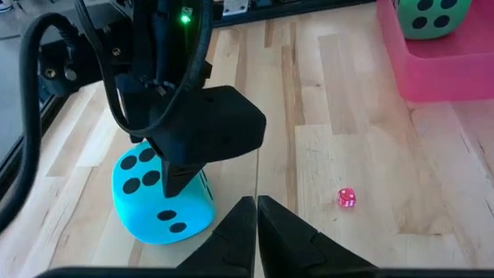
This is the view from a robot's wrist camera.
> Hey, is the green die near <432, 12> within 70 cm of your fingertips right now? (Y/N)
Y
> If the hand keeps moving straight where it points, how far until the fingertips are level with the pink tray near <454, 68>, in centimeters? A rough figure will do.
21 cm
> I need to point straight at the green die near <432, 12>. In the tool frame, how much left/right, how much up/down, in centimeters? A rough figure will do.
25 cm to the right, 11 cm up
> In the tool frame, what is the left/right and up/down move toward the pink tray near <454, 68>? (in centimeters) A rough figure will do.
22 cm to the right, 4 cm up
